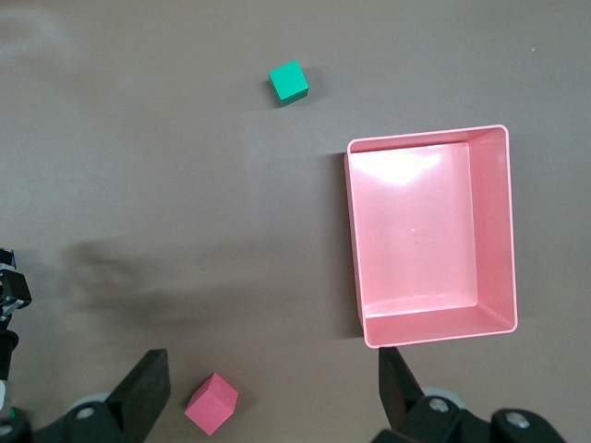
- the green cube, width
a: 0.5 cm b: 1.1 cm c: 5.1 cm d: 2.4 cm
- c
